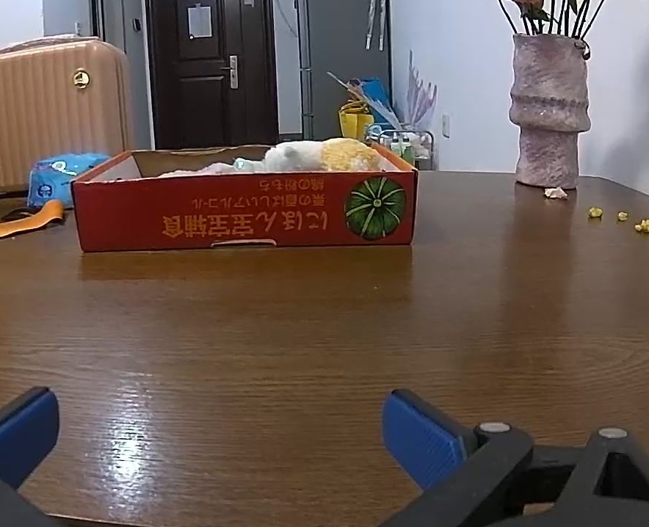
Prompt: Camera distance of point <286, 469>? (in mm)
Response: It's 223 mm away.

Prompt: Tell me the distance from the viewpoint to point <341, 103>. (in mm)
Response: Its depth is about 3242 mm.

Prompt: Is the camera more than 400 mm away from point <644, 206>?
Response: Yes.

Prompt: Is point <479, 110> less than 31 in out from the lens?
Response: No.

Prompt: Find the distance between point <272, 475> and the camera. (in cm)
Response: Its depth is about 22.0 cm.

